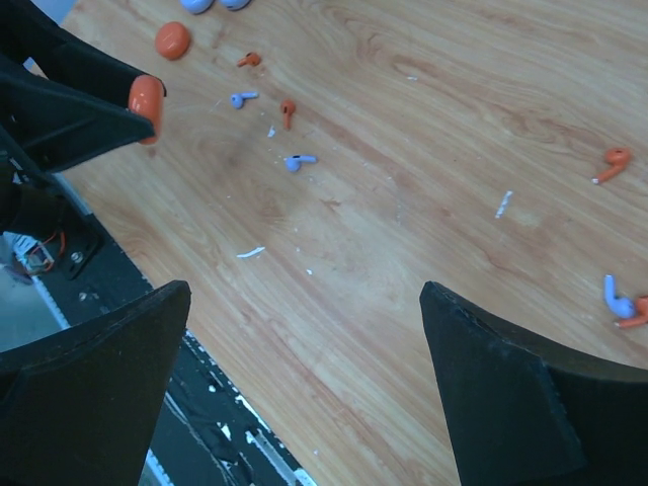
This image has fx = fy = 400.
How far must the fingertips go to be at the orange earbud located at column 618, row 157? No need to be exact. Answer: 12 inches.
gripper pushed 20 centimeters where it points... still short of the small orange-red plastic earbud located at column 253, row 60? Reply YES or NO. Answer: YES.
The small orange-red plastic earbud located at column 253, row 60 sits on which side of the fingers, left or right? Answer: Left.
